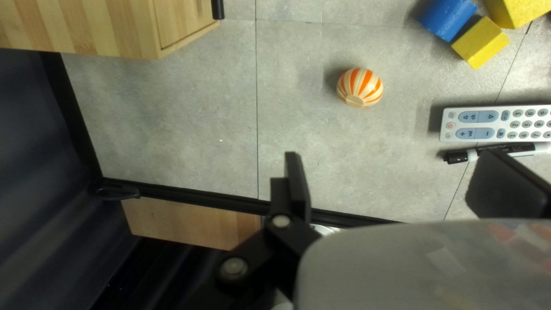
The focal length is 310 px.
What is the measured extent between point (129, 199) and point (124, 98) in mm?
192

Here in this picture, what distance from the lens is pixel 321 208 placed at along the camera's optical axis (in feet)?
1.753

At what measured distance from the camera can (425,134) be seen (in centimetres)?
42.7

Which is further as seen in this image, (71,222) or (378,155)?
(71,222)

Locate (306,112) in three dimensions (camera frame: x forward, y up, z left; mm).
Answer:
(444, 64, -47)

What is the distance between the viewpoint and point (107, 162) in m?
0.578

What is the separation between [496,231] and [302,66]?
35.8cm

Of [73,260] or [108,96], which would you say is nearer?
[108,96]

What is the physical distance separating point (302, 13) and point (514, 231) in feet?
1.161

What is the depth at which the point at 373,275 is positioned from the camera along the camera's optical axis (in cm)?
7.0

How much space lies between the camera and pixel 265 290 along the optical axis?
10.4 cm

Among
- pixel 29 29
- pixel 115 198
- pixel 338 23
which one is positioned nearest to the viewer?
pixel 29 29

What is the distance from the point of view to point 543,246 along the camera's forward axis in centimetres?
7.5

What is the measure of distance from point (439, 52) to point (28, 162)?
2.279 ft

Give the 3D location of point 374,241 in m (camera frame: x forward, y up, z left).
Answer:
(0.078, -0.021, -0.026)

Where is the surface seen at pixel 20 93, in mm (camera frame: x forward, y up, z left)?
(544, 112, 447)

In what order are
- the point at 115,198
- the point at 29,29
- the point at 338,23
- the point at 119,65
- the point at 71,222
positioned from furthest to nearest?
1. the point at 71,222
2. the point at 115,198
3. the point at 119,65
4. the point at 338,23
5. the point at 29,29

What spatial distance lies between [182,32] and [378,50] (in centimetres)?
23.3

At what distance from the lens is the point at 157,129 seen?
0.511 m

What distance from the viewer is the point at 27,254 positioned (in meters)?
0.583

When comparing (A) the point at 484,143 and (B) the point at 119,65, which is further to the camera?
(B) the point at 119,65

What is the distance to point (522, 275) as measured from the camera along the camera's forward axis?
6.8 centimetres

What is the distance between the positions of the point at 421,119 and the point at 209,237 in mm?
452
